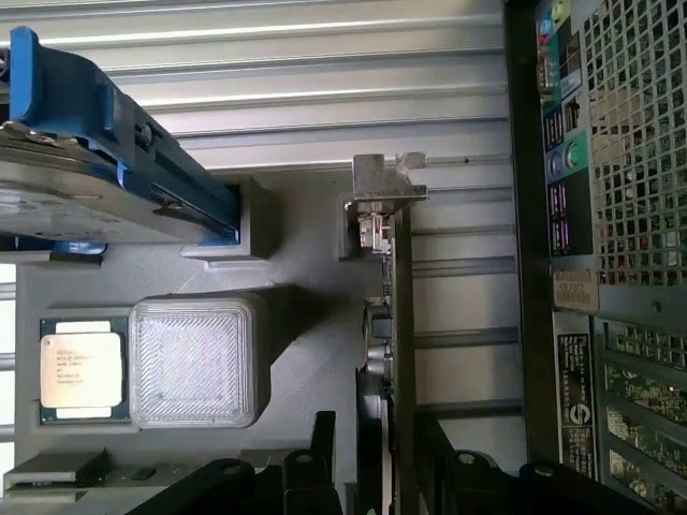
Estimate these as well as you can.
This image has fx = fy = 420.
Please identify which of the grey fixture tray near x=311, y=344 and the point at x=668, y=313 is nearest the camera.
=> Should be the point at x=668, y=313.
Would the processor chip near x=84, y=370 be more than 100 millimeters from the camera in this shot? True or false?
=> true
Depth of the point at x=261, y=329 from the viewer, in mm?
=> It's about 94 millimeters away.
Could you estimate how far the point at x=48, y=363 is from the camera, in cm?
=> Its depth is about 21.5 centimeters.
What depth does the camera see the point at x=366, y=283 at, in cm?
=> Roughly 23.2 centimeters.
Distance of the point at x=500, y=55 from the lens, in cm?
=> The point at x=500, y=55 sits about 24.1 centimeters away.
